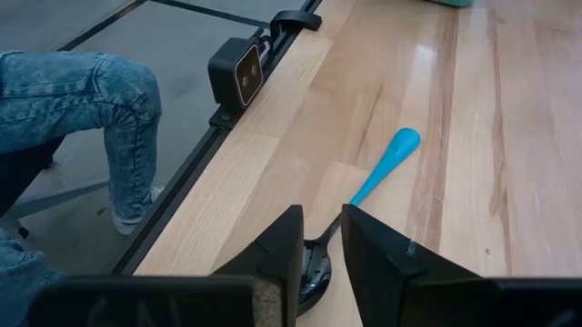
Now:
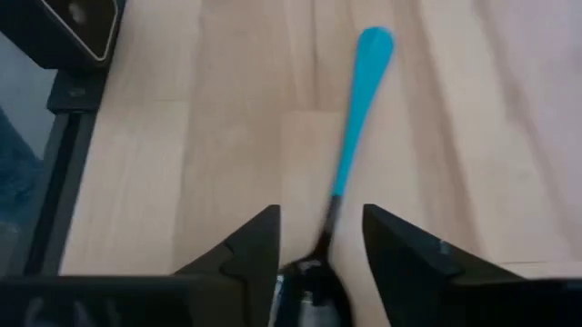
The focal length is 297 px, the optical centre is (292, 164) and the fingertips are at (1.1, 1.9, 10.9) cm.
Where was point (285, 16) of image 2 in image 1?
[354, 108]
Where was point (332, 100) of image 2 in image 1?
[365, 162]
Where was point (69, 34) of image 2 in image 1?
[237, 89]
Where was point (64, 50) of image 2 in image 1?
[231, 95]
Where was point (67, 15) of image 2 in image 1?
[241, 81]
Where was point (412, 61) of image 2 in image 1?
[429, 155]
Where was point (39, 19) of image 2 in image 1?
[229, 80]
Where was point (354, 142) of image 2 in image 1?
[368, 190]
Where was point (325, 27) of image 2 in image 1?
[377, 120]
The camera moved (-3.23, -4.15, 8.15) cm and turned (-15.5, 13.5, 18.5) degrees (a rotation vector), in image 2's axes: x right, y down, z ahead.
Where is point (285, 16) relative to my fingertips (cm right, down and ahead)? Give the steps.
Same point in image 1: (354, 108)
Lens distortion: small
Without the rotation = (354, 108) rotated by (15.5, -13.5, -18.5) degrees = (250, 13)
Parallax in x = 250 − 285 = -35 px
Pixels from centre = 250 − 292 = -42 px
Depth = (focal length × move right − pixels from centre × move ahead) / parallax = (297 × (-3.23) − (-42) × 8.15) / (-35) = (-959.31 − (-342.3)) / (-35) = -617.01 / (-35) = 17.6 cm
Right of the camera = (x − centre x) × depth / focal length = (285 − 292) × 17.6 / 297 = -0.4 cm
Down from the camera = (y − centre y) × depth / focal length = (16 − 164) × 17.6 / 297 = -8.8 cm
Offset = (right, down, depth) − fingertips = (-0.4, -8.8, 17.6) − (1.1, 1.9, 10.9) = (-1.5, -10.7, 6.7) cm
Between the fingers? no
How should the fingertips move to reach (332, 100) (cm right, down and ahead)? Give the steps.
Same point in image 1: (365, 162)
Lens distortion: small
Without the rotation = (365, 162) rotated by (15.5, -13.5, -18.5) degrees = (278, 69)
Parallax in x = 278 − 332 = -54 px
Pixels from centre = 278 − 292 = -14 px
Depth = (focal length × move right − pixels from centre × move ahead) / parallax = (297 × (-3.23) − (-14) × 8.15) / (-54) = (-959.31 − (-114.1)) / (-54) = -845.21 / (-54) = 15.7 cm
Right of the camera = (x − centre x) × depth / focal length = (332 − 292) × 15.7 / 297 = 2.1 cm
Down from the camera = (y − centre y) × depth / focal length = (100 − 164) × 15.7 / 297 = -3.4 cm
Offset = (right, down, depth) − fingertips = (2.1, -3.4, 15.7) − (1.1, 1.9, 10.9) = (1.0, -5.3, 4.8) cm
Between the fingers? no
